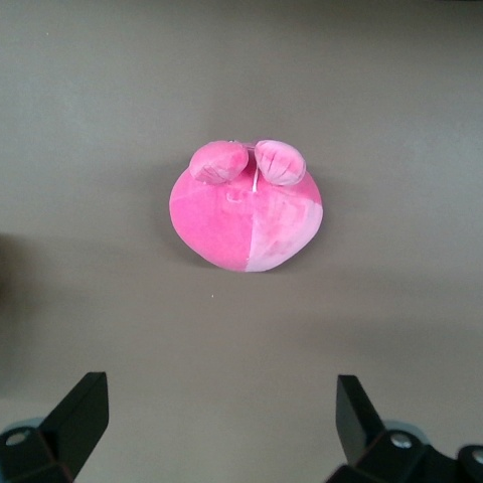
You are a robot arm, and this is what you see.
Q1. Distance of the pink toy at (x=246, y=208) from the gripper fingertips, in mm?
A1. Around 264mm to the pink toy at (x=246, y=208).

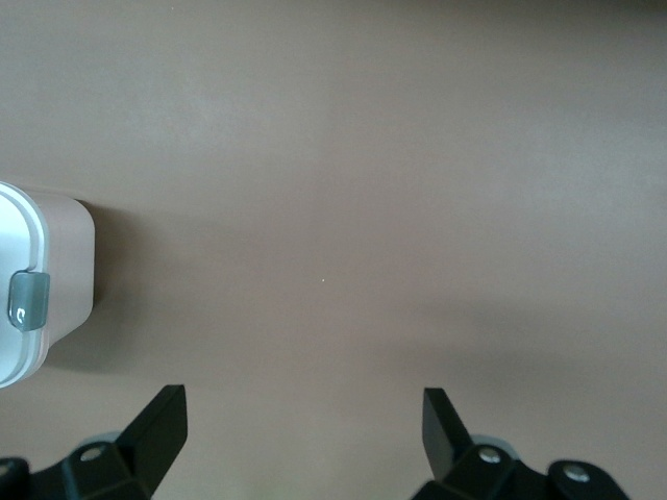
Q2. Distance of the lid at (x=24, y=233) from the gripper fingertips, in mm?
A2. Around 425mm to the lid at (x=24, y=233).

